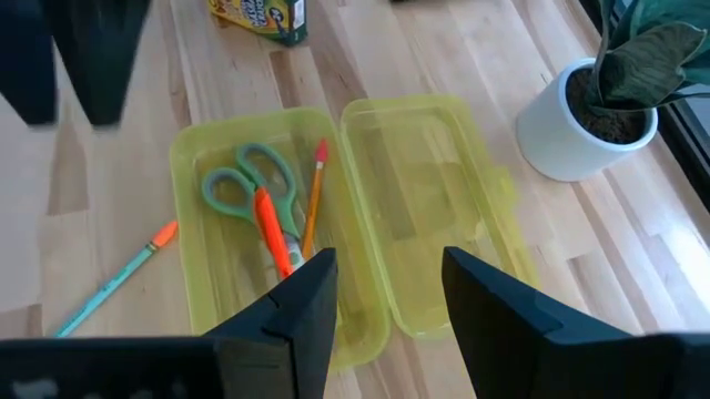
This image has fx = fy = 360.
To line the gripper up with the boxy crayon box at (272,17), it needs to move 3.9 inches left.
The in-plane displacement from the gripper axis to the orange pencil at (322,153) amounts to 1.9 inches left and 0.9 inches down.
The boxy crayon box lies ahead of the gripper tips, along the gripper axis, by 11.7 inches.
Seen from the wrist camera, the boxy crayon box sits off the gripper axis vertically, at 4.0 inches up.
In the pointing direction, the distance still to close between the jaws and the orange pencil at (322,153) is 9.4 inches.
